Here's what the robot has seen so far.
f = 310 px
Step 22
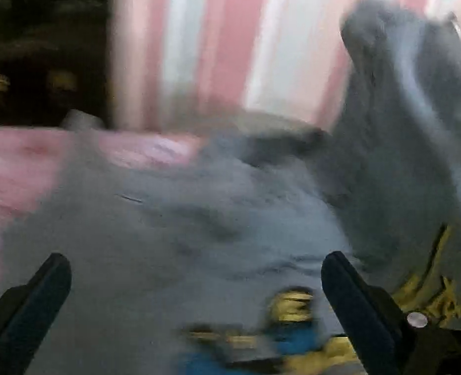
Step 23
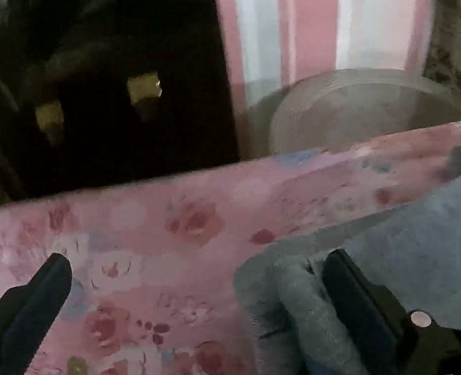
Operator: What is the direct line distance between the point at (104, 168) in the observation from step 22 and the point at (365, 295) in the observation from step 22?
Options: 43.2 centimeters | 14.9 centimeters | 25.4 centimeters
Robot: 25.4 centimeters
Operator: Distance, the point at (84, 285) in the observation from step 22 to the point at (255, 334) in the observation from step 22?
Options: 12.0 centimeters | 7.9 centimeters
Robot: 12.0 centimeters
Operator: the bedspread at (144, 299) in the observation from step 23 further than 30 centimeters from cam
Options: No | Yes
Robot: No
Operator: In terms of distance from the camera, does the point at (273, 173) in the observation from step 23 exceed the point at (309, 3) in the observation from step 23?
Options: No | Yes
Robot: No
